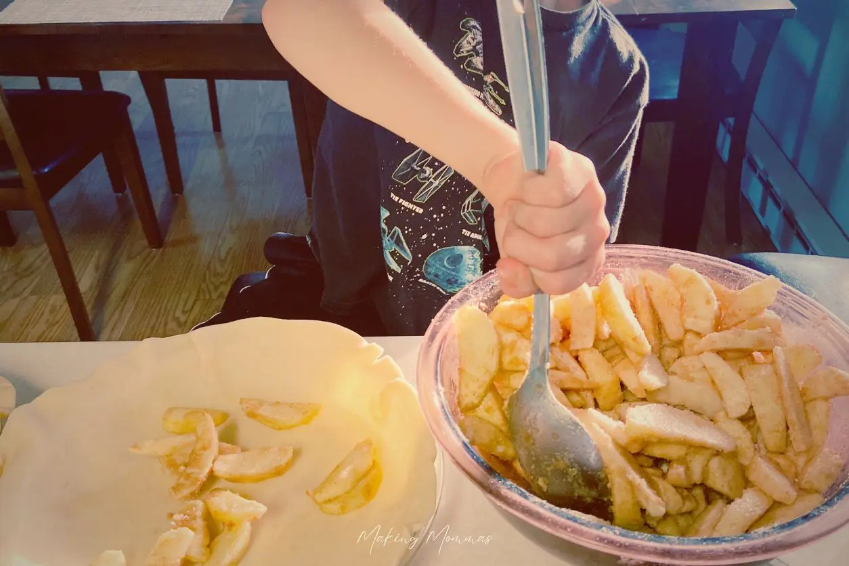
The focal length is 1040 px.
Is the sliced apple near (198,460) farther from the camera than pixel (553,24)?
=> No.
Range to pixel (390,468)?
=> 656 mm.
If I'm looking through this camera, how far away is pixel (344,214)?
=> 975 mm.
